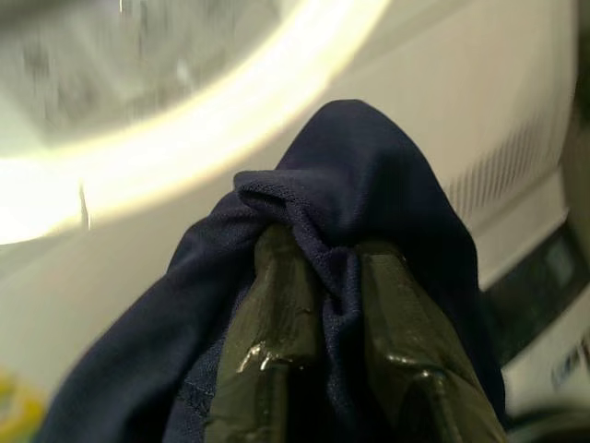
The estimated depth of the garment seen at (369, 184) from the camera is 0.08 m.
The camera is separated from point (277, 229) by 0.09 m.
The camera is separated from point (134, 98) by 0.22 m.
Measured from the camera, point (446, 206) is 0.10 m away.
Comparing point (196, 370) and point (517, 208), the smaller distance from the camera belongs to point (196, 370).
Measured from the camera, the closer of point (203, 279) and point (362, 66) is point (203, 279).
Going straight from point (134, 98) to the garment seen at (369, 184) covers 0.19 m.
